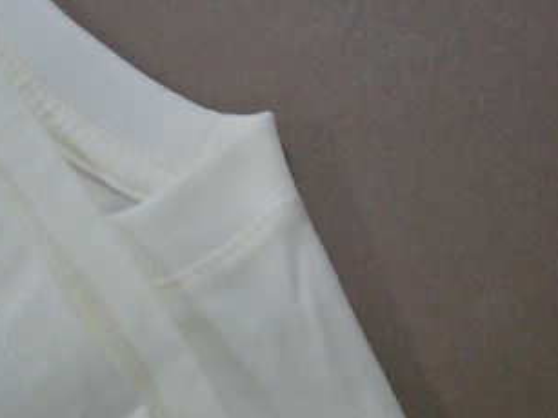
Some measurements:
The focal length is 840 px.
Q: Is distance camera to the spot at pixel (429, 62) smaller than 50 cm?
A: yes
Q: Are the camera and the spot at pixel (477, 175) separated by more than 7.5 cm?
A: yes
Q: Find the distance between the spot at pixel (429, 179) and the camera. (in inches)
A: 7.4 in
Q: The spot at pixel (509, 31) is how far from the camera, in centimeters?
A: 19.7 cm
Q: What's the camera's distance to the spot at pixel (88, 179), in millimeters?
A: 210 mm
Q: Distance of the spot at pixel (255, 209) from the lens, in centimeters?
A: 19.1 cm
